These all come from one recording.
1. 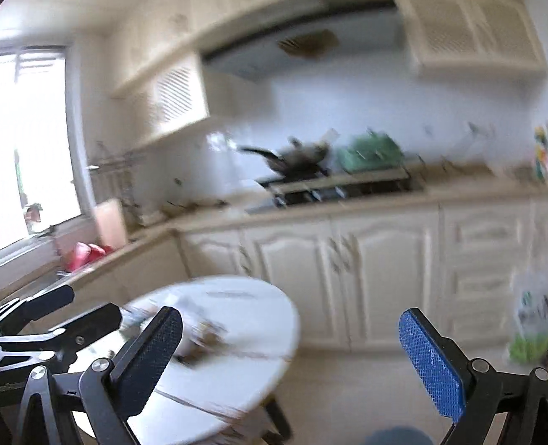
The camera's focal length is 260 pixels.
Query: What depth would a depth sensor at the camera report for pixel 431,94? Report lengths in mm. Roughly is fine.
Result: approx. 1121 mm
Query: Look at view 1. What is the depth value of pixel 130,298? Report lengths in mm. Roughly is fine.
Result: approx. 981 mm
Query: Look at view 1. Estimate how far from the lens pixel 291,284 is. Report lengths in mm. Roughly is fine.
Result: approx. 1122 mm
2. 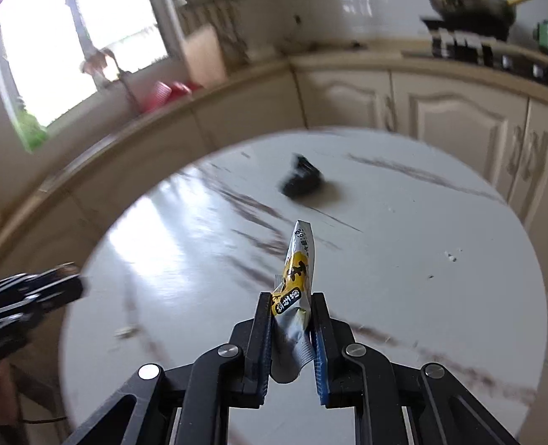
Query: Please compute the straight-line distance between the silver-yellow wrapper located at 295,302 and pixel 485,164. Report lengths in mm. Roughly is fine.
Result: approx. 762 mm
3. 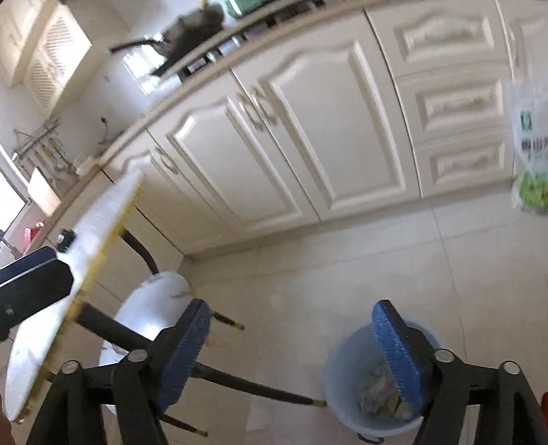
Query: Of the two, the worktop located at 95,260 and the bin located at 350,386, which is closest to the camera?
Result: the worktop
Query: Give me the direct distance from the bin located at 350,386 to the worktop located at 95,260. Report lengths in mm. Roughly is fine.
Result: approx. 609 mm
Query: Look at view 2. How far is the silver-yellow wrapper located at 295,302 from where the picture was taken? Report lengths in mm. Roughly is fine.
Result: approx. 106 mm
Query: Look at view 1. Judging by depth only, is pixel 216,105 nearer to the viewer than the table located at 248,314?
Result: no
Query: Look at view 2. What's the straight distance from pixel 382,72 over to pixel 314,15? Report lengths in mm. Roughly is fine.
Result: approx. 926 mm
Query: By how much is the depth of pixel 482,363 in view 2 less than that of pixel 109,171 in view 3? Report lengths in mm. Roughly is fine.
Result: 933 mm
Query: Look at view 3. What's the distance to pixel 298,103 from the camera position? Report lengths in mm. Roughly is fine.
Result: approx. 721 mm
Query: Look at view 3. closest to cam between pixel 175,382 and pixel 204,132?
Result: pixel 175,382
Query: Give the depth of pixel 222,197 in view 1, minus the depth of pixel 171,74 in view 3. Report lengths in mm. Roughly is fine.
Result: 989 mm
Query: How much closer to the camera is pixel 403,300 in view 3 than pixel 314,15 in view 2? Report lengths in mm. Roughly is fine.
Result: 420 mm
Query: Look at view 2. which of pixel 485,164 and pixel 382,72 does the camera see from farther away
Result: pixel 382,72
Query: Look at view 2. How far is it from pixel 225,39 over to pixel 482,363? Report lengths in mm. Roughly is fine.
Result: approx. 1571 mm
